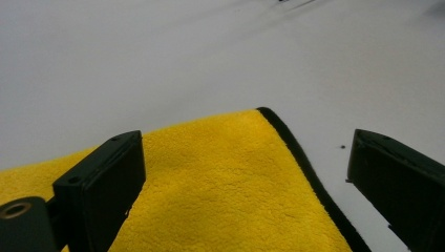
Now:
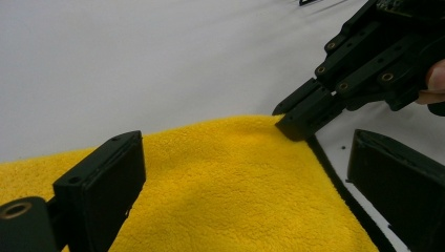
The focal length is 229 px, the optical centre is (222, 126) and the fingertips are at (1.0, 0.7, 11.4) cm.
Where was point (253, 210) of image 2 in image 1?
[224, 221]
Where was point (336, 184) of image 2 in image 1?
[315, 188]
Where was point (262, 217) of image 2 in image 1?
[234, 229]
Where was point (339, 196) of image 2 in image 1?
[318, 201]
